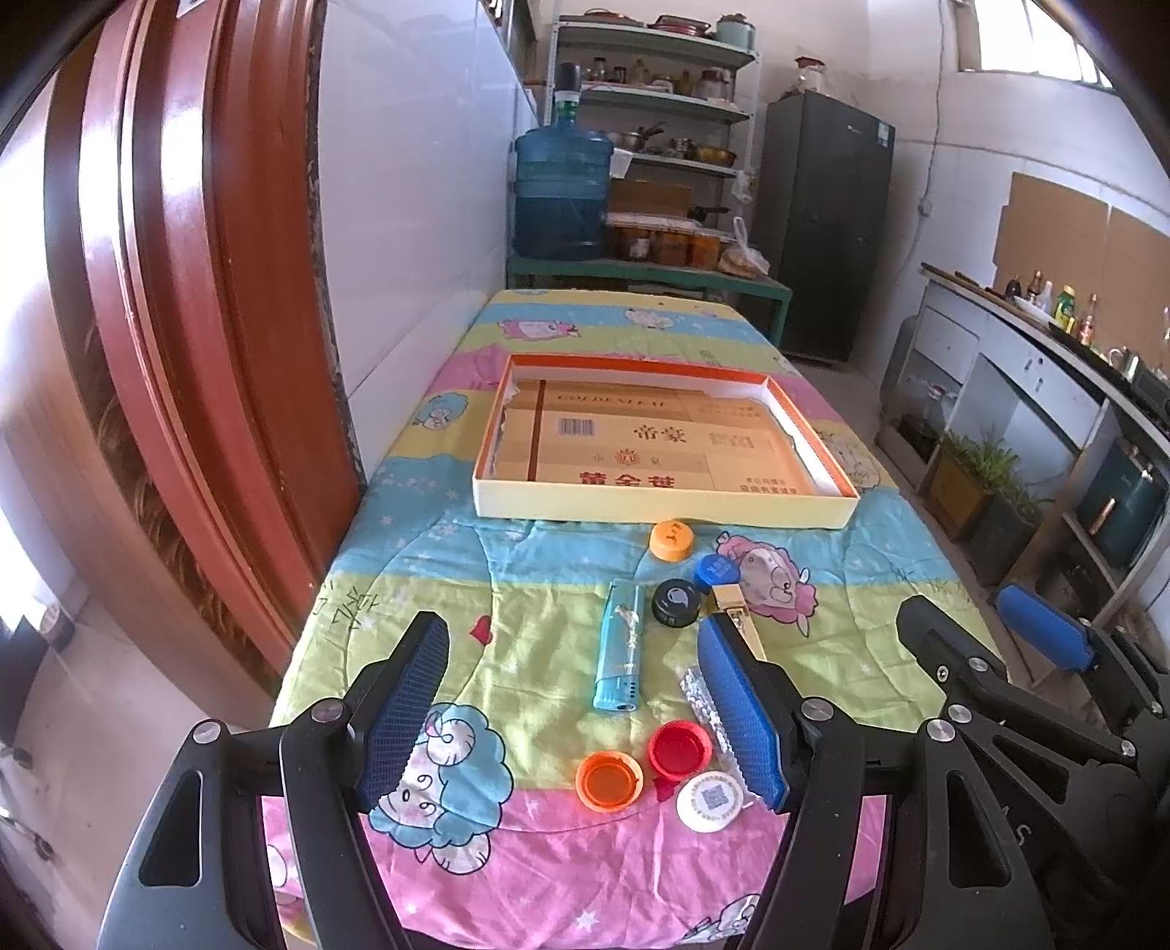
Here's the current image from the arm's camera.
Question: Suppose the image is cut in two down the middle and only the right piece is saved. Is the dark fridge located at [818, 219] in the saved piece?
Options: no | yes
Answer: yes

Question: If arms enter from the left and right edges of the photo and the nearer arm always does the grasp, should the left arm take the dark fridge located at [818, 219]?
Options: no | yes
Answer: no

